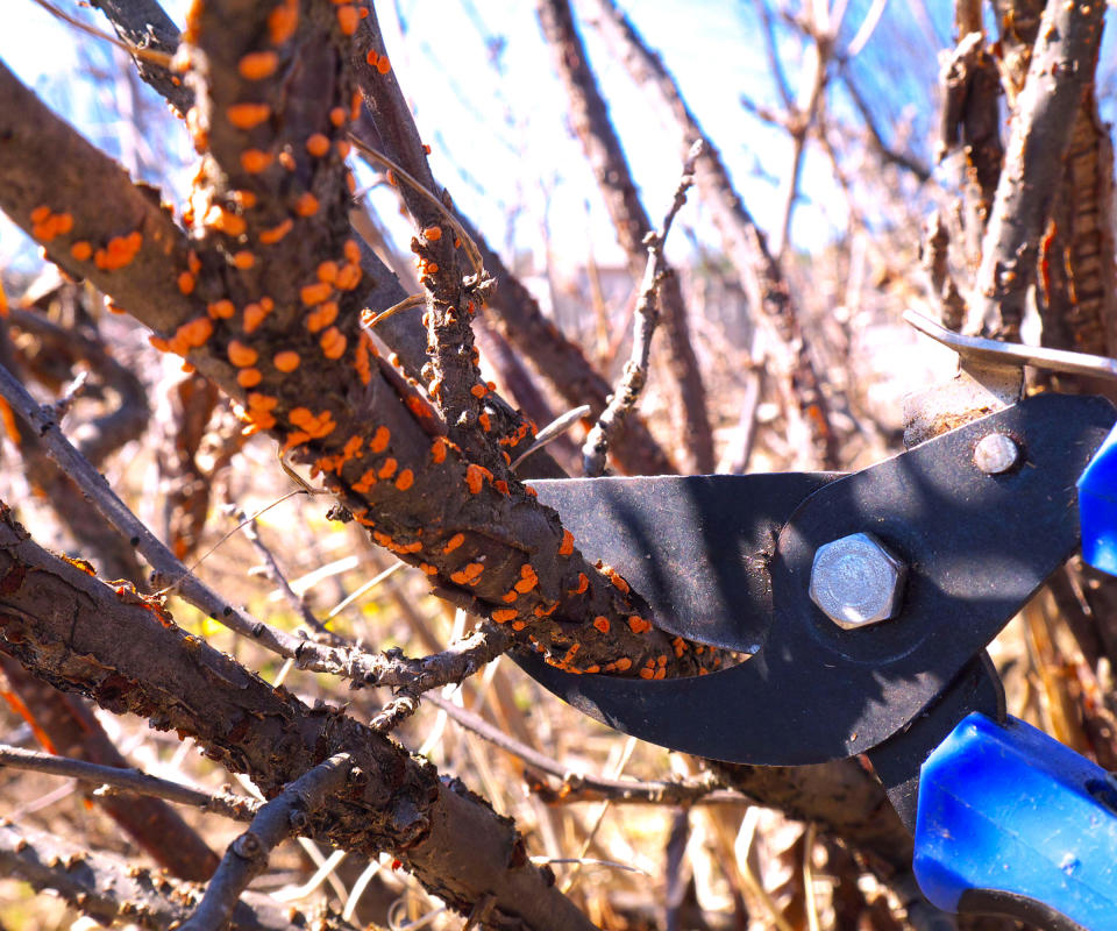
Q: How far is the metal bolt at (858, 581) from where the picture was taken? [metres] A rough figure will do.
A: Around 0.22 metres
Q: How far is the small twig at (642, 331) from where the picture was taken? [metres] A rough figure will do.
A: Around 0.26 metres
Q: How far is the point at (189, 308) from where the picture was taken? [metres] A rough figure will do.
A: Around 0.16 metres
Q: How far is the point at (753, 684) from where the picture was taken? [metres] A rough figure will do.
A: Around 0.23 metres
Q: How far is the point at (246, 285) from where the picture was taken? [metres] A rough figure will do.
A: Around 0.16 metres
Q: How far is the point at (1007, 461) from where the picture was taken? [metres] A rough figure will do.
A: Around 0.21 metres
